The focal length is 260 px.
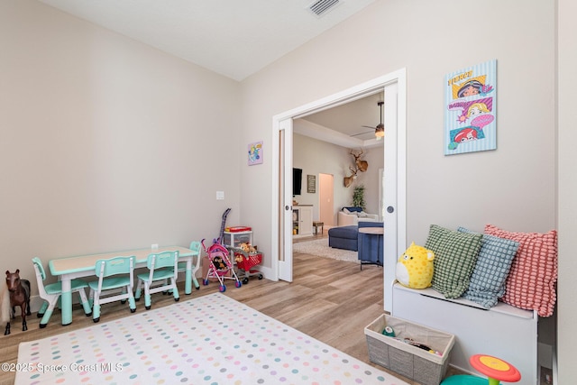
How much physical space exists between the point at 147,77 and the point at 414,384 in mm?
4011

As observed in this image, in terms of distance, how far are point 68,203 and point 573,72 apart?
3.84 m

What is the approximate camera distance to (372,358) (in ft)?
5.67

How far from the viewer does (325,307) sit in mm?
2678

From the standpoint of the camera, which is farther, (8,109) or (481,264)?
(8,109)

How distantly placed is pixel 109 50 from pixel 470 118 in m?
3.72

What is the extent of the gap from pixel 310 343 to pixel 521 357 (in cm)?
124

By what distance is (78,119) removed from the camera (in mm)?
2816

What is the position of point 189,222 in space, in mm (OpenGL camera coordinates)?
(-1370, -413, -3652)

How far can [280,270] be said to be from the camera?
3596 millimetres

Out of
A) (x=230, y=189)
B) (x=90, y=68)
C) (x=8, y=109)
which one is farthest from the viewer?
(x=230, y=189)

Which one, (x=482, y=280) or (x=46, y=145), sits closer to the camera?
(x=482, y=280)

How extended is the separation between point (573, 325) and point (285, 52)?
11.7 ft

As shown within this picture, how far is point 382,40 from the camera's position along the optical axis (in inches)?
98.6

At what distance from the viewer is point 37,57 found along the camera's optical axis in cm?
260

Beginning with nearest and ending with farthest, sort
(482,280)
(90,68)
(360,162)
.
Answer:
(482,280) < (90,68) < (360,162)

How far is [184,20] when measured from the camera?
2.83 meters

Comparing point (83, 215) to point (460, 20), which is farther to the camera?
point (83, 215)

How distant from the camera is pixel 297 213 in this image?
754 cm

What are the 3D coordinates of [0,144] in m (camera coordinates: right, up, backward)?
(-2.63, 0.44, -2.41)

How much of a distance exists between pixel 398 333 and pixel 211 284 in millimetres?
2362

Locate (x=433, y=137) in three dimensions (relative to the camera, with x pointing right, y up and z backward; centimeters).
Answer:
(118, 45, -215)

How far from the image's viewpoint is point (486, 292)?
61.5 inches
